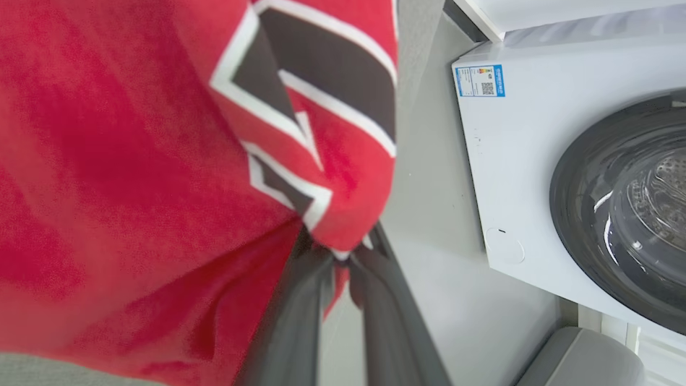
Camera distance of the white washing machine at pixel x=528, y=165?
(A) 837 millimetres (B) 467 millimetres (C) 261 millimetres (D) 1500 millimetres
A

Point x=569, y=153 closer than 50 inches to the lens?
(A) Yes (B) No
A

